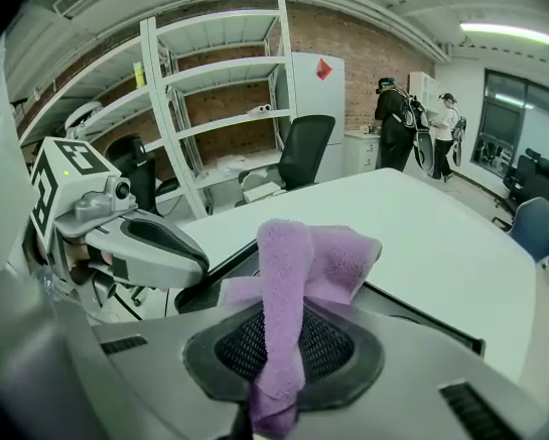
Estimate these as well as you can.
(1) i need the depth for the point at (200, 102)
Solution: 4.4 feet.
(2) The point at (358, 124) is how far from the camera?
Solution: 6.3 feet.
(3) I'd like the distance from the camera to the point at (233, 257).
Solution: 0.5 feet.
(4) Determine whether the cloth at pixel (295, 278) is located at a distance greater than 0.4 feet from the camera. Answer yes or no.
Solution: No.
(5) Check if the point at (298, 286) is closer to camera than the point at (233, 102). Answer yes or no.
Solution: Yes.
